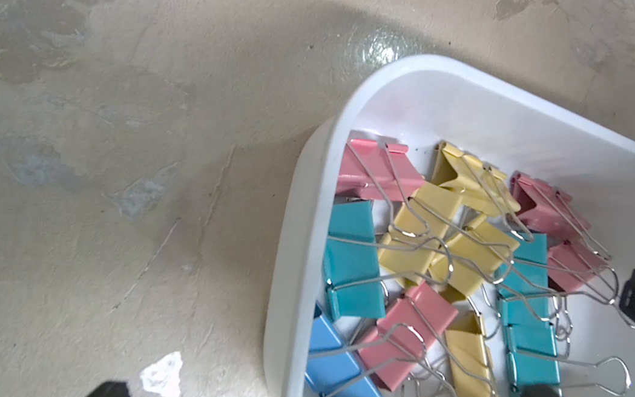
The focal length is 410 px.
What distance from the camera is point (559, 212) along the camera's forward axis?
0.249 meters

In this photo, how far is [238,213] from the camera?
181 millimetres

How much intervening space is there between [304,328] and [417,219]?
102 mm

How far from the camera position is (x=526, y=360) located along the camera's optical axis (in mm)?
241

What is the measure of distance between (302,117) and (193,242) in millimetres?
72

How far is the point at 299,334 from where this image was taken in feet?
0.408

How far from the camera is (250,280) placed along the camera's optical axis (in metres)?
0.183

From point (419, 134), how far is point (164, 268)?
138 millimetres

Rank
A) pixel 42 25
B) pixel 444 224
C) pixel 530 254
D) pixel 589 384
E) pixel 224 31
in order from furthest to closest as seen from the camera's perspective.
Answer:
pixel 589 384 > pixel 530 254 > pixel 444 224 > pixel 224 31 > pixel 42 25

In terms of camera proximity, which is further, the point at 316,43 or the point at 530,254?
the point at 530,254

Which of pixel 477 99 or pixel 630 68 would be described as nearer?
pixel 477 99

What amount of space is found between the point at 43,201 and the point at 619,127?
366 mm

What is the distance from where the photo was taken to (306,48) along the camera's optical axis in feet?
0.632

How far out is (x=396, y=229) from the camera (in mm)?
205

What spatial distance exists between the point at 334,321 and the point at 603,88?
264 mm

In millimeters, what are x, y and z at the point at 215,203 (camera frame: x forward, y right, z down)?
(177, -44, 2)

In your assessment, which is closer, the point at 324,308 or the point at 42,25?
the point at 42,25

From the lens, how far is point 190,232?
0.568 feet

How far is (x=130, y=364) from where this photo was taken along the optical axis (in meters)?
0.164

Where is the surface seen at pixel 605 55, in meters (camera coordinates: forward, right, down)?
(0.294, 0.217, -0.101)

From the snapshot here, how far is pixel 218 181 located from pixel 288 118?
42 mm

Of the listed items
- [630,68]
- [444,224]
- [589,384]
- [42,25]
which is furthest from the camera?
[630,68]

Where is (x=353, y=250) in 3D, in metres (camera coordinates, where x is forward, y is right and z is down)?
(0.188, 0.016, 0.022)
